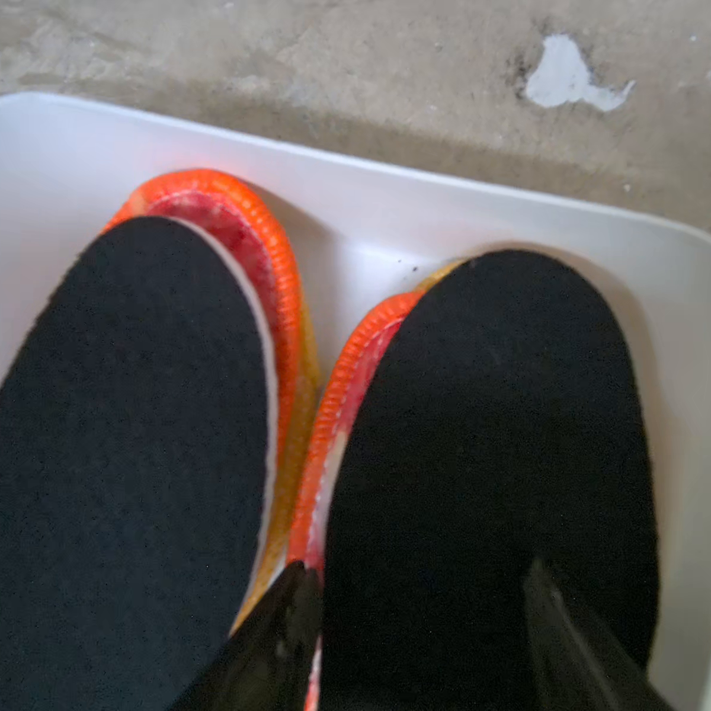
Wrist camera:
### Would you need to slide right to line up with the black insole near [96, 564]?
No.

